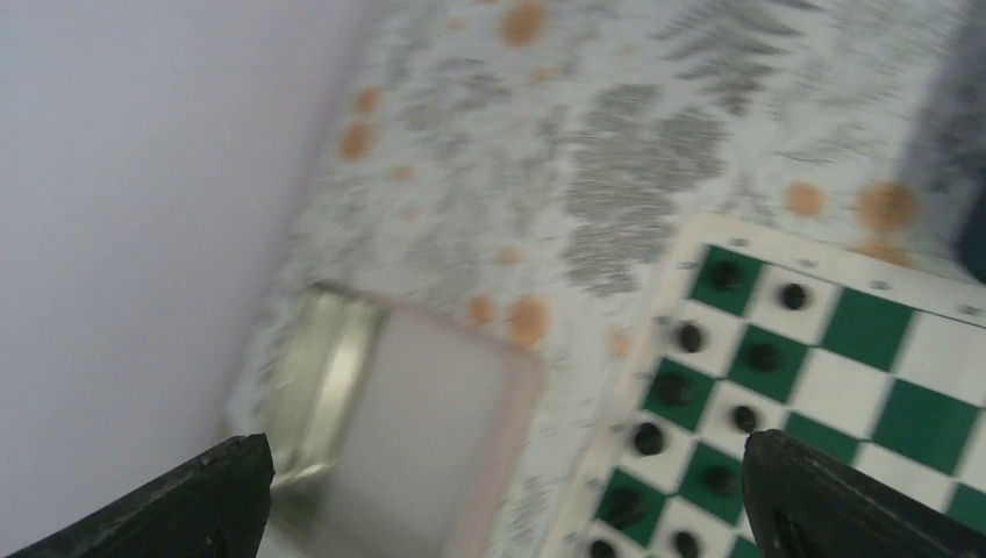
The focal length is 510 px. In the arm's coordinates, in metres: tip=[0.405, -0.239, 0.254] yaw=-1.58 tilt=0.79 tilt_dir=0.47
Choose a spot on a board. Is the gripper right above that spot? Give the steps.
Board: pixel (836, 359)
Going straight down, the gripper lands at: (675, 420)
Gap right in the picture ≈ 0.088 m
Gap up in the picture ≈ 0.032 m
Picture right, in the arm's axes = (cos(yaw), sin(yaw)) = (cos(-1.58), sin(-1.58)) = (-0.009, -1.000)
Picture up, in the arm's axes = (-sin(yaw), cos(yaw)) = (1.000, -0.009)
Move = gap right * picture right + gap up * picture up = 0.088 * (-0.009, -1.000) + 0.032 * (1.000, -0.009) = (0.031, -0.088) m
New position = tip + move = (0.405, -0.239) + (0.031, -0.088) = (0.436, -0.327) m
Length of the move = sqrt(0.031^2 + (-0.088)^2) = 0.093 m
Lined up (within 0.02 m)? 0.093 >= 0.02, so no
